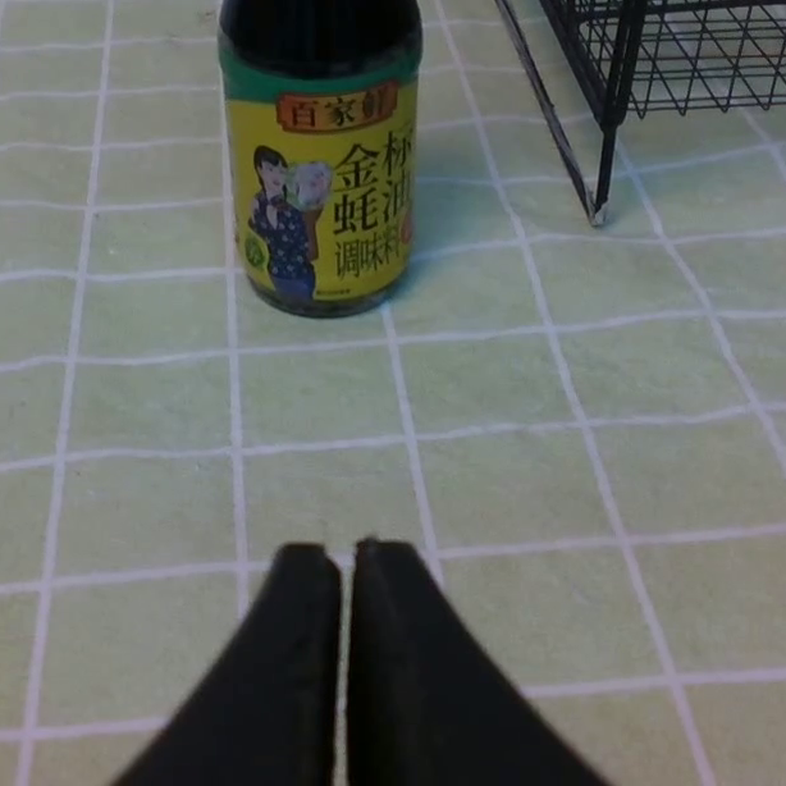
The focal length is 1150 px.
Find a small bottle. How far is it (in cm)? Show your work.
Position in the image: (318, 16)
Edges: (224, 90), (416, 90)
Apparent span = 416 - 224 = 192 px
True span ≈ 5.3 cm
Distance = focal length · true span / apparent span = 1150 · 5.3 / 192 = 31.7 cm
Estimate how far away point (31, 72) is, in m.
0.483
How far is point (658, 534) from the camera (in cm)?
30.4
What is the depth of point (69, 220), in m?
0.408
